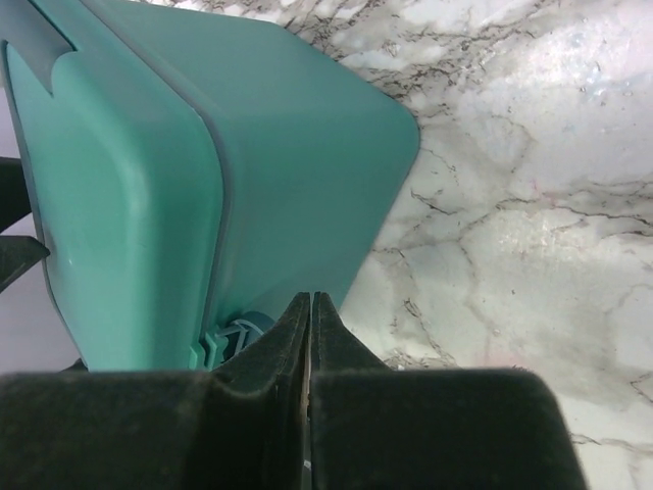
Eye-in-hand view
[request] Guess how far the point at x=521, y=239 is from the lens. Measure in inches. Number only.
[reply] 7.7
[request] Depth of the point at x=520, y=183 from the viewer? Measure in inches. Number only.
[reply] 7.4
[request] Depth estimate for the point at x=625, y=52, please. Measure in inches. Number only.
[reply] 5.8
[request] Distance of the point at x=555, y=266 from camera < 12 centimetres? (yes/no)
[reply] No
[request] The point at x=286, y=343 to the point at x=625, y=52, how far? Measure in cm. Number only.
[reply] 16.3
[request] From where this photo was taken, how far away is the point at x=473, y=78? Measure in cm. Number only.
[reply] 18.9
